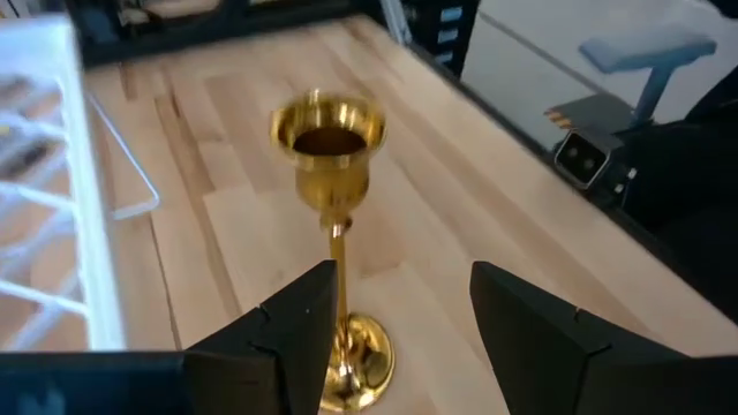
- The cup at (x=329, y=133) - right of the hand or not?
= nope
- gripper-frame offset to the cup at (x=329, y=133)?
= 1.0 inches left; 1.5 inches up; 1.1 inches forward
